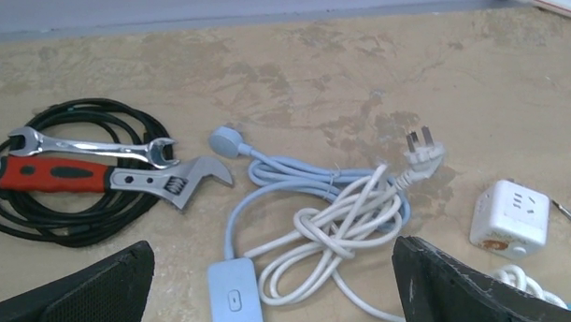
Question: In this photo, which edge of the white plug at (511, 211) faces toward the silver spanner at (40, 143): right or left?
Answer: Left

Question: If the photo were rotated 360 degrees, which side would the white plug end up on, right or left?
Answer: Right

Question: Measuring the gap starting at the silver spanner and ending at the gripper, which direction would the ruler point, from the camera's view, left or right?
Answer: Right

